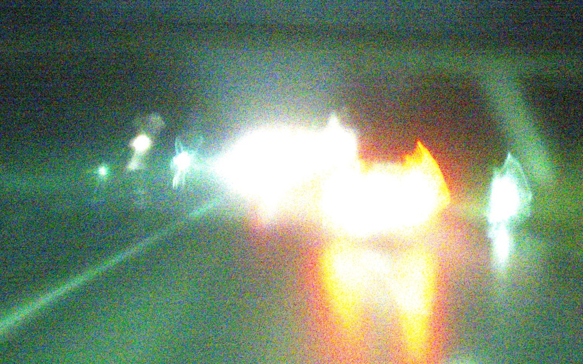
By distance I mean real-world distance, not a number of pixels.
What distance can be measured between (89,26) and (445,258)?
25.7m

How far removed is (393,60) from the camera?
4667 cm

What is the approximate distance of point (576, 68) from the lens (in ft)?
152

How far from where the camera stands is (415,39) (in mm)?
44632

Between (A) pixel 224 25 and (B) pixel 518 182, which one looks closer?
(B) pixel 518 182

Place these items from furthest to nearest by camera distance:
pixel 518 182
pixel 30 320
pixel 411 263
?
pixel 518 182 → pixel 411 263 → pixel 30 320

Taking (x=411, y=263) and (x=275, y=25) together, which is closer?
(x=411, y=263)

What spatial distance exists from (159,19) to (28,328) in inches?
1323

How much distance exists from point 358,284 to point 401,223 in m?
1.24

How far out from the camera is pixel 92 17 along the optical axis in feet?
146

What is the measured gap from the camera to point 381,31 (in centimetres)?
4449

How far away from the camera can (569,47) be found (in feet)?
146

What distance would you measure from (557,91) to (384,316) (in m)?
36.5

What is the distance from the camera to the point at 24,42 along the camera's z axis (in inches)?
1837

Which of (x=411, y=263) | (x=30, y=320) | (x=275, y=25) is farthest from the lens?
(x=275, y=25)

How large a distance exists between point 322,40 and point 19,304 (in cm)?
3306

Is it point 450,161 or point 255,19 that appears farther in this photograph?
point 255,19

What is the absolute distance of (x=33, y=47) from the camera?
46.7 meters

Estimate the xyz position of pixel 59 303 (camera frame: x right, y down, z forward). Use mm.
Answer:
(-2308, 1200, 13078)

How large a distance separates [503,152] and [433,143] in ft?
48.9

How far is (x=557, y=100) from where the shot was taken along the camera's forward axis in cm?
5560

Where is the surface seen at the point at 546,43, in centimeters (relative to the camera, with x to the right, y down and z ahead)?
(869, -470, 4450)

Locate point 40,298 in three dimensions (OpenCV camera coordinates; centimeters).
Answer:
(-248, 115, 1297)
